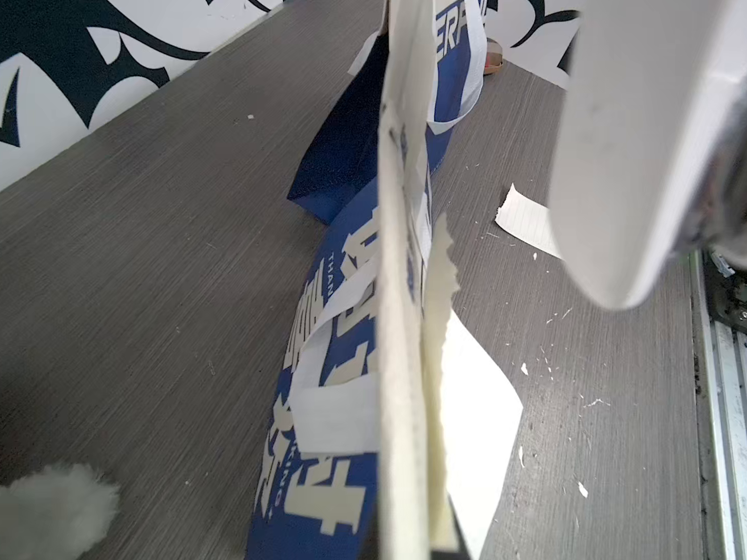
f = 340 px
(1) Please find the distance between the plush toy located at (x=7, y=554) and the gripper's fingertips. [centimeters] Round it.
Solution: 23 cm
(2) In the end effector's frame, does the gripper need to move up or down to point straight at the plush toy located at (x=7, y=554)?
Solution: down
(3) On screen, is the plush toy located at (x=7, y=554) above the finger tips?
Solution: no
